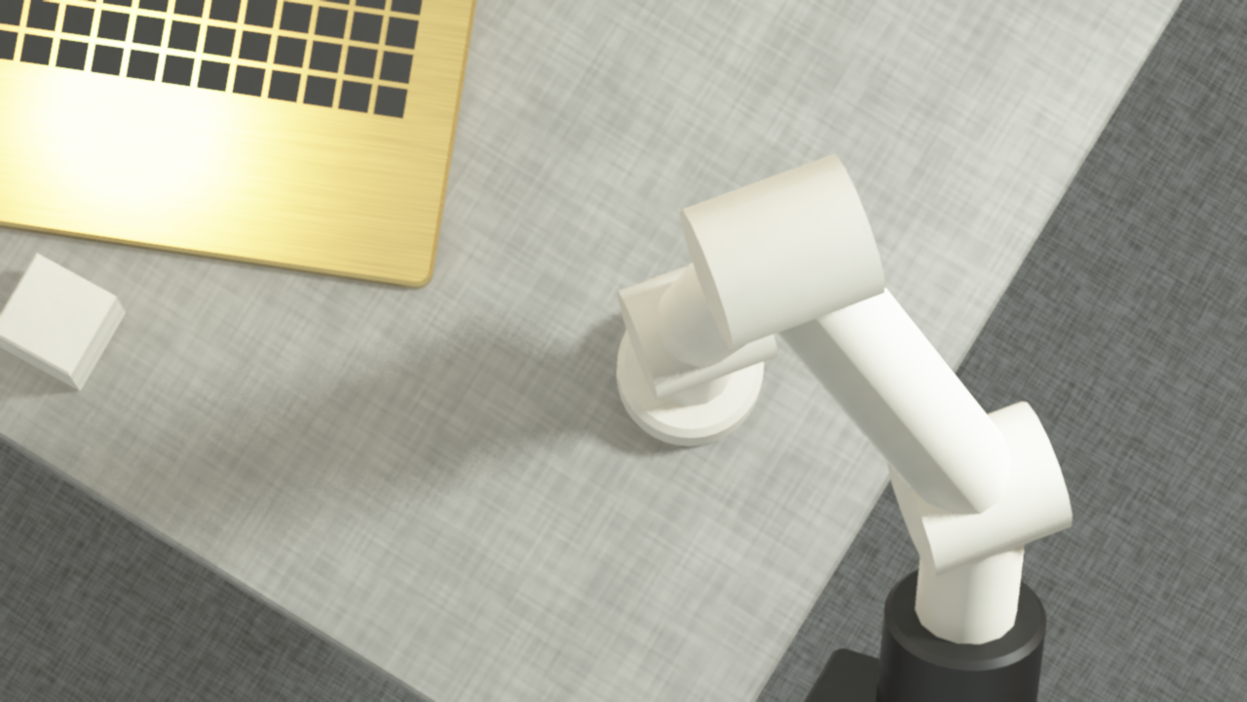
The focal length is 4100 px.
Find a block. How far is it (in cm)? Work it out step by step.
Location: (58, 322)
Endpoints: (10, 295), (104, 347)
Size in pixels = sqrt((104 - 10)^2 + (347 - 295)^2) = 107 px
True size ≈ 5.6 cm
Depth = focal length * true size / size in pixels = 4100 * 5.6 / 107 = 214.6 cm
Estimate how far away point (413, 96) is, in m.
2.173
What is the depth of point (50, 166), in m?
2.164
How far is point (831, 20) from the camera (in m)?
2.196
